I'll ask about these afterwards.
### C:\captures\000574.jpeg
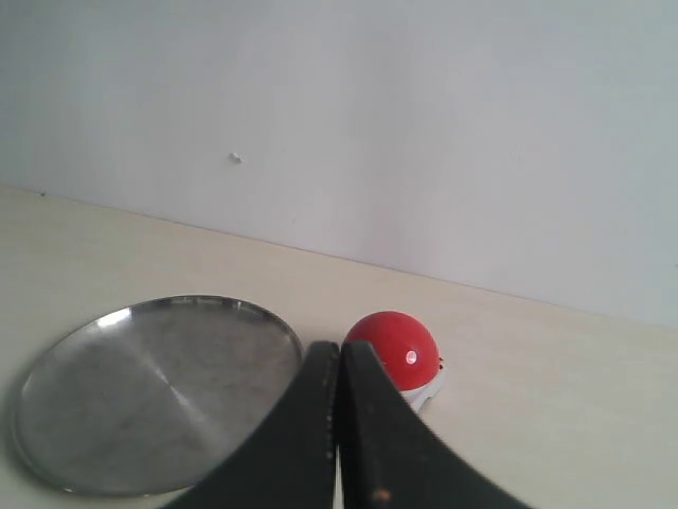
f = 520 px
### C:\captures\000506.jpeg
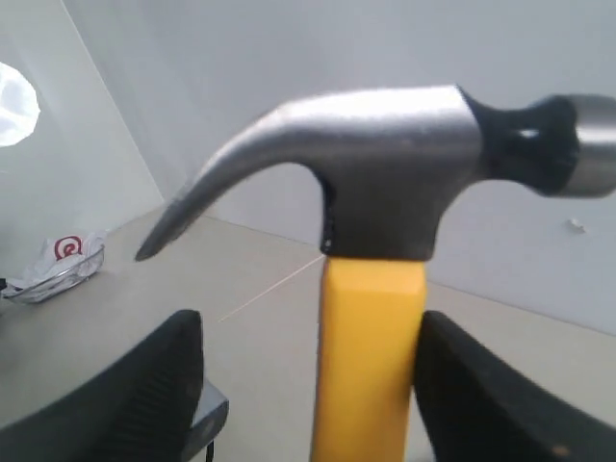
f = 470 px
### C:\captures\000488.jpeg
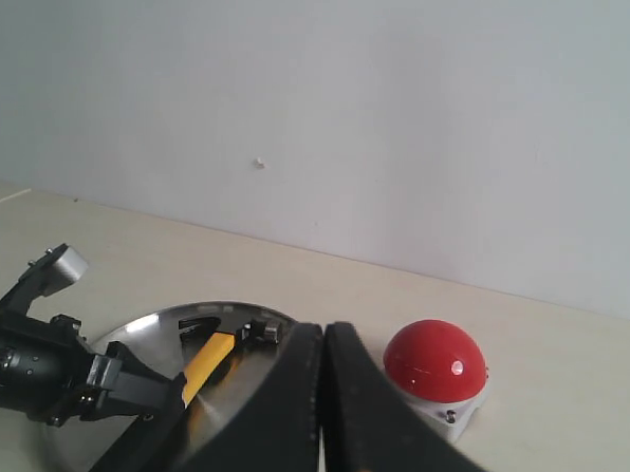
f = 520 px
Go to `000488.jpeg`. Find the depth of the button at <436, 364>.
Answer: I'd estimate 0.454 m.
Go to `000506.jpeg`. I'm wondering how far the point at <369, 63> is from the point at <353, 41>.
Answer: Close to 0.031 m.
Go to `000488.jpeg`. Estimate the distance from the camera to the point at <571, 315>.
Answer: The camera is 0.621 m from the point at <571, 315>.
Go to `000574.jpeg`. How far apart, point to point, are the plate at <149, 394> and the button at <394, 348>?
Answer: Straight line: 0.231 m.
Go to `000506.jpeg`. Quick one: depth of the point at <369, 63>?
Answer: It's 0.555 m away.
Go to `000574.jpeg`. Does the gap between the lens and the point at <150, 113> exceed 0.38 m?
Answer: yes
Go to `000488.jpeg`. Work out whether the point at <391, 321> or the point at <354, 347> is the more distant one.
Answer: The point at <391, 321> sits farther back.
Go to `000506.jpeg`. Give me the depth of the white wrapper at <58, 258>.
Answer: Close to 1.344 m.
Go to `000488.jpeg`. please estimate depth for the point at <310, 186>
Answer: Around 0.718 m.
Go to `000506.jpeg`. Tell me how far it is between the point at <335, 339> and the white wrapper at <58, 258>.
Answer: 1.429 m
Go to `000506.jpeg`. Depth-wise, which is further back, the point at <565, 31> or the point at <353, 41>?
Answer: Looks like the point at <353, 41>.
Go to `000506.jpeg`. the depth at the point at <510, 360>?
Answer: Approximately 0.505 m.
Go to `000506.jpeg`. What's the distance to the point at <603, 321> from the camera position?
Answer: I'd estimate 0.489 m.
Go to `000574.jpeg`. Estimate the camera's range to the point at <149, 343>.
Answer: I'd say 0.549 m.
